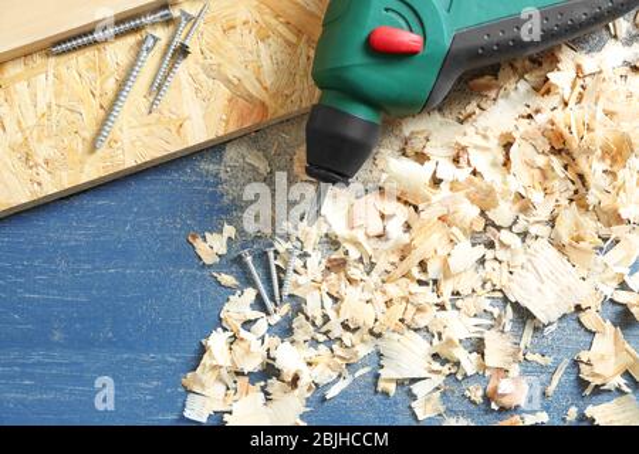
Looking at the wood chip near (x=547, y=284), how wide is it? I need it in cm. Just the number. 3.5
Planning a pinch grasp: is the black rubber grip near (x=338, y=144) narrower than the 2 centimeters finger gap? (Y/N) N.
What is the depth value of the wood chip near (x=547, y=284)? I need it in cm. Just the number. 73.1
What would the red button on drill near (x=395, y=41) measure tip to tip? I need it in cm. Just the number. 2.8
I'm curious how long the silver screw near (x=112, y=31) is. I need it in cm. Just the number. 7.1
